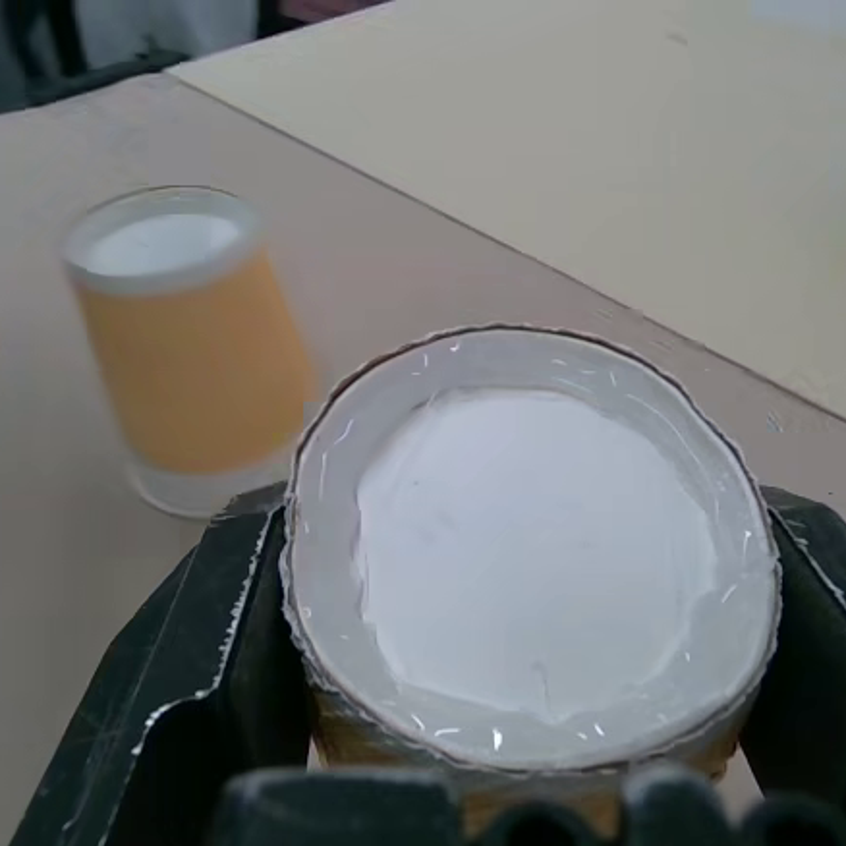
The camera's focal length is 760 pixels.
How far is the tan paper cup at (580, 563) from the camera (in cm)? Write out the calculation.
Physical size: about 4.6 cm
Edges: (286, 599), (771, 541)
Size in pixels = sqrt((771 - 286)^2 + (599 - 541)^2) = 488 px
Distance from the camera = focal length * physical size / size in pixels = 760 * 4.6 / 488 = 7.2 cm
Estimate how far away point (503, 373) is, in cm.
8.9
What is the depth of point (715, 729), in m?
0.06
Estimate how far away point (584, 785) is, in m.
0.06
